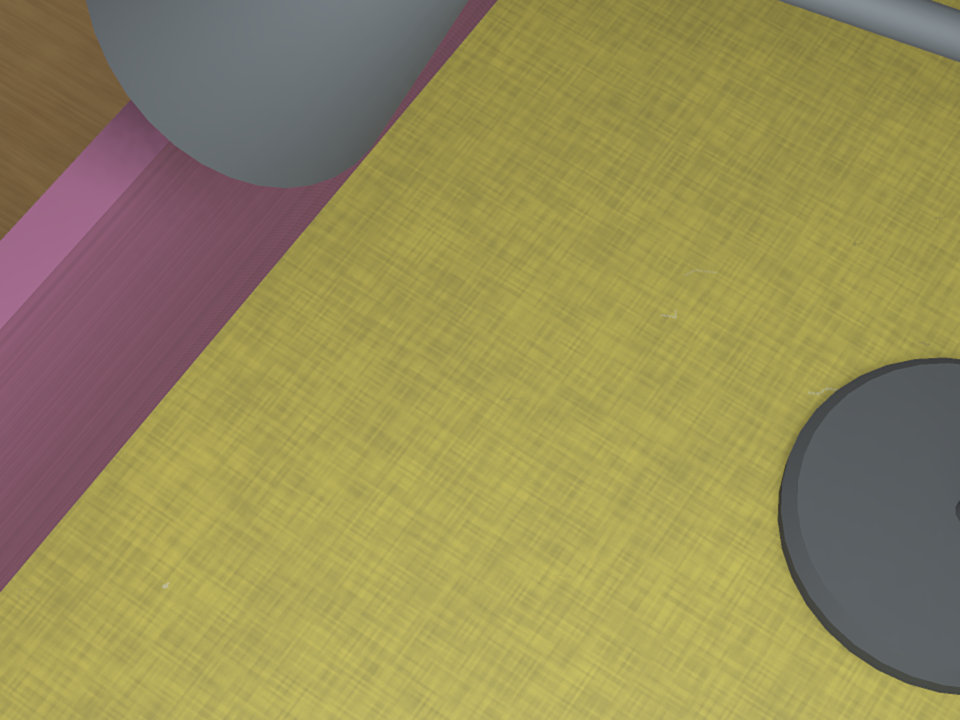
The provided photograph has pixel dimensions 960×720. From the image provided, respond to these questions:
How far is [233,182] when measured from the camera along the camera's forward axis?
0.705m

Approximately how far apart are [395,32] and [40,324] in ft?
0.647

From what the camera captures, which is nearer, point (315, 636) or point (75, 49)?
point (315, 636)

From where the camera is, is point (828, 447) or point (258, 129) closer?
point (258, 129)

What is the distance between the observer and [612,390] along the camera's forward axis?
760mm

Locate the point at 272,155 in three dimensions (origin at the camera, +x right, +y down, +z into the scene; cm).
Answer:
(-5.3, -5.2, 51.8)

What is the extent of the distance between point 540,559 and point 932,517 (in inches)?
5.50

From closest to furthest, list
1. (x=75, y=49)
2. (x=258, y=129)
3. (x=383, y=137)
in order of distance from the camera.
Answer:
1. (x=258, y=129)
2. (x=383, y=137)
3. (x=75, y=49)

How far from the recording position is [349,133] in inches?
20.59

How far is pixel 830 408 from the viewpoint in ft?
2.424

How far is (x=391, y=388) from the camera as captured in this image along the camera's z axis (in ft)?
2.487

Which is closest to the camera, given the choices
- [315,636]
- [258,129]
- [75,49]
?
[258,129]

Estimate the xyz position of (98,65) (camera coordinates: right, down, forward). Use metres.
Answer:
(-0.325, -0.251, 1.732)

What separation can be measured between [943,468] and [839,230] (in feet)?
0.375

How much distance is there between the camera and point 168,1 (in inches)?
19.49

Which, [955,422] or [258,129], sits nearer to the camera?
[258,129]

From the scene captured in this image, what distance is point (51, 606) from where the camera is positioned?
715 millimetres

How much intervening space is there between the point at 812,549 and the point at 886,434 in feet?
0.178

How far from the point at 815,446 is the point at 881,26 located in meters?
0.269

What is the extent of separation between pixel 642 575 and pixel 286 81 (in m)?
0.290

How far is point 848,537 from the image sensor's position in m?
0.715

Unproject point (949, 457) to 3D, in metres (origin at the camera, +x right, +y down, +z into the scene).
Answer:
(0.169, 0.035, 0.730)

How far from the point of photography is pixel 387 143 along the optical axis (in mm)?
808
